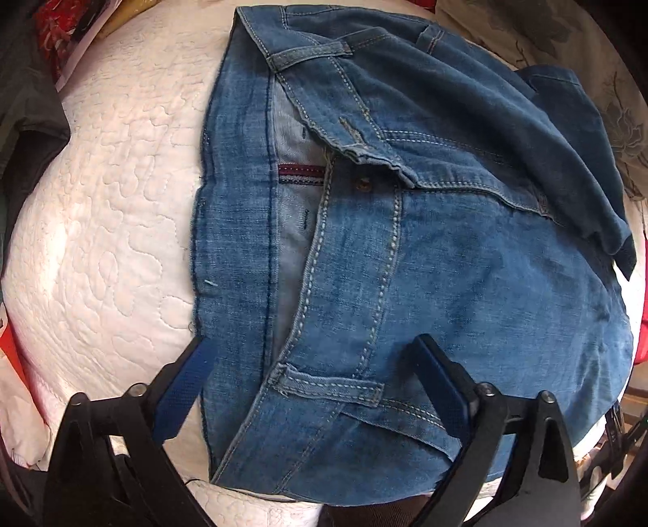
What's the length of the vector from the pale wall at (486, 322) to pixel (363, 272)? I can't see the pale wall here.
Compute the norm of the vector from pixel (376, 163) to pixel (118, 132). 18.3 cm
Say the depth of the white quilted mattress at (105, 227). 11.7 cm
